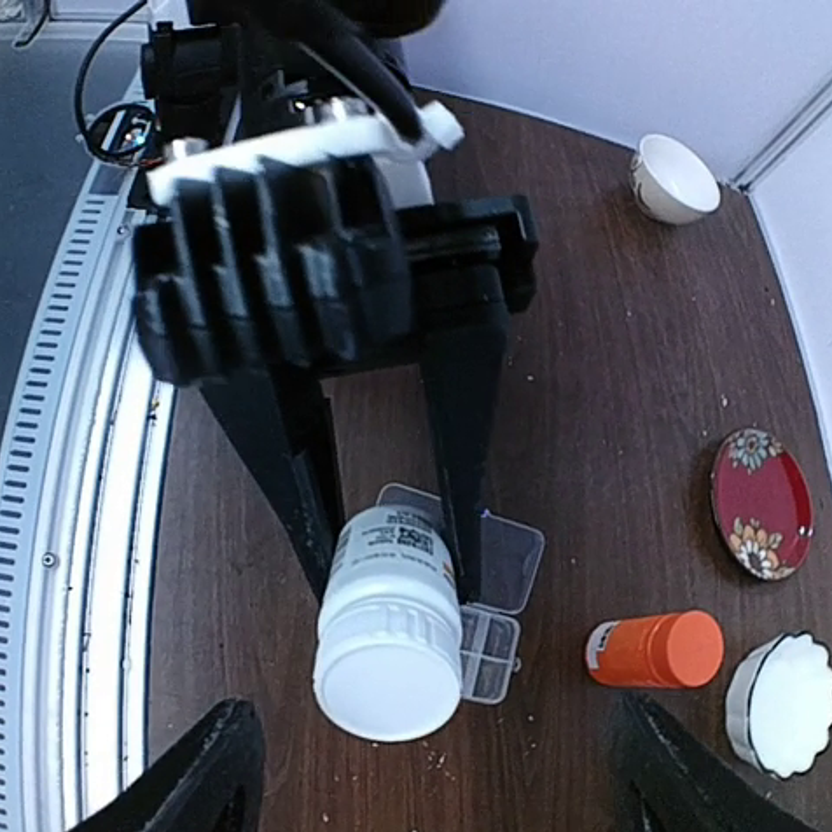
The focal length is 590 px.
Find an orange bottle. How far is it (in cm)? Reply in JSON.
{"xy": [665, 651], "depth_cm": 34.0}
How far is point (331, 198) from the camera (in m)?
0.065
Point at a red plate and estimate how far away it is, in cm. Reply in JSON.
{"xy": [761, 497], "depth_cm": 53.8}
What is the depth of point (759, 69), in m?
0.610
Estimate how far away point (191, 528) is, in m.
0.382
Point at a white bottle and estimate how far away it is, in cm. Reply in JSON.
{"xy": [388, 624], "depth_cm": 10.9}
